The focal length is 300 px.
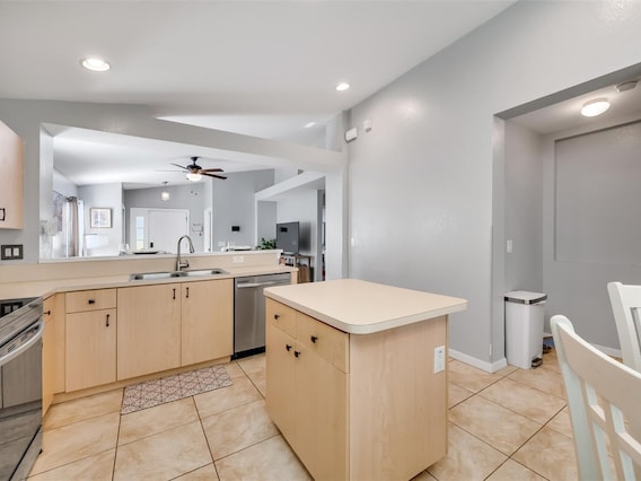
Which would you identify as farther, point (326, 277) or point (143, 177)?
point (143, 177)

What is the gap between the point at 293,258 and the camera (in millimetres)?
7293

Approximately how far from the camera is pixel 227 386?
2.41 m

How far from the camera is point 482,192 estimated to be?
253 centimetres

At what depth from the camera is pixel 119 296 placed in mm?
2395

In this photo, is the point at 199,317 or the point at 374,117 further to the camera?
the point at 374,117

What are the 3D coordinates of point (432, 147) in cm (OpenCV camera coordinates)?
(117, -96, 299)

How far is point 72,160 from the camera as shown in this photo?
4.98m

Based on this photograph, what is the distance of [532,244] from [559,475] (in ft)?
7.56

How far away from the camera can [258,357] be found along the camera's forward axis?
3.00 metres

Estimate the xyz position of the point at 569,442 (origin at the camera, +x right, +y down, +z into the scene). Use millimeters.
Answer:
(1451, 1172, 1641)

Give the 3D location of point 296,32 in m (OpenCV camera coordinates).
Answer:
(-0.18, -1.64, 2.34)

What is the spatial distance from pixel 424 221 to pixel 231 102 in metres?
2.54

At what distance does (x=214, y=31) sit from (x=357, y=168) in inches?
94.0

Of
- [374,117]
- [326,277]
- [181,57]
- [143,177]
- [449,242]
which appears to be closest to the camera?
[181,57]

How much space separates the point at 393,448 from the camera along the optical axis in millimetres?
1269

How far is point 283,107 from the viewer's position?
383 cm

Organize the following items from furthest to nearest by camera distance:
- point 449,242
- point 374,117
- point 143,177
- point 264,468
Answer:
point 143,177 > point 374,117 > point 449,242 > point 264,468

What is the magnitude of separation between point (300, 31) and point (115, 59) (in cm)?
141

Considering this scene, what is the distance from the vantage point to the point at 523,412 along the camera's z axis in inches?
75.8

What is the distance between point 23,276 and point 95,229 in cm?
609

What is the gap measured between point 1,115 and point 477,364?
4557mm

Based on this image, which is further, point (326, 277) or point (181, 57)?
point (326, 277)
